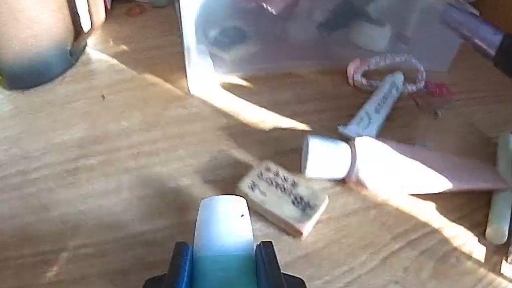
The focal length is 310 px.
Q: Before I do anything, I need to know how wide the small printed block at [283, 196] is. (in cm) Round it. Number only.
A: 3
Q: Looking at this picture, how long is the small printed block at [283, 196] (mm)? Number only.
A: 40
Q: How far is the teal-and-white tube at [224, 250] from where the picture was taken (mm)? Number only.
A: 113
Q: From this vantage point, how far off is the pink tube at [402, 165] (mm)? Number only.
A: 143
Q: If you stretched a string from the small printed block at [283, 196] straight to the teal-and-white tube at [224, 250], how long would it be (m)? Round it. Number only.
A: 0.04
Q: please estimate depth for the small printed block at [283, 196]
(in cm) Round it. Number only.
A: 14
